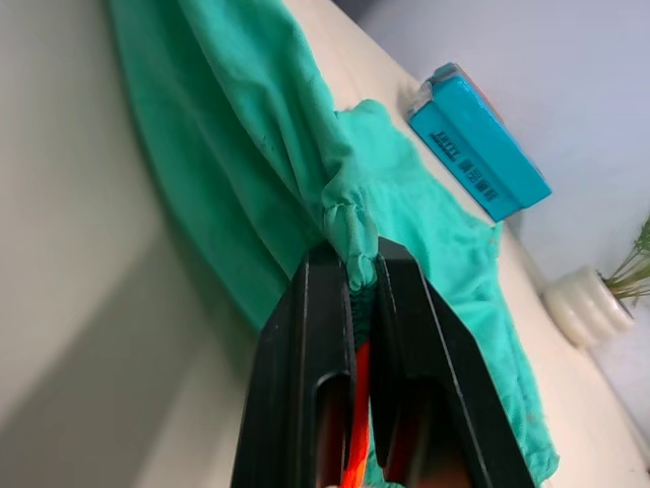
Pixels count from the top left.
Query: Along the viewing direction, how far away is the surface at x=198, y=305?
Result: 136 mm
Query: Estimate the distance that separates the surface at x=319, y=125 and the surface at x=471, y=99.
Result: 535 mm
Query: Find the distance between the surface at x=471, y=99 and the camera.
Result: 562 mm
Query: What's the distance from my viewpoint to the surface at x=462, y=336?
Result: 65 mm
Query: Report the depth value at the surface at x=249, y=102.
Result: 111 mm
